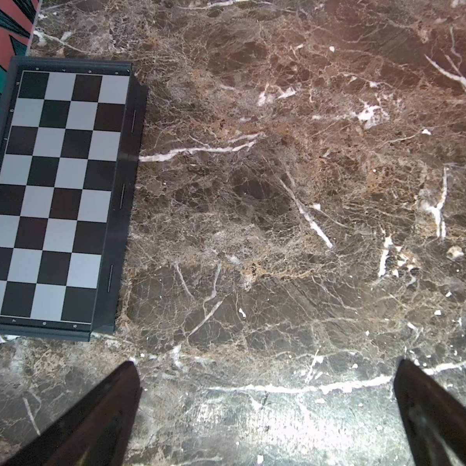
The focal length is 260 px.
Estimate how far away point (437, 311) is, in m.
0.25
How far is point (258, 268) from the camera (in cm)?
26.4
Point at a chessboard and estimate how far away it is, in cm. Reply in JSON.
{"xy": [54, 194], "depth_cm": 24.2}
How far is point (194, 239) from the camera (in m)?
0.27
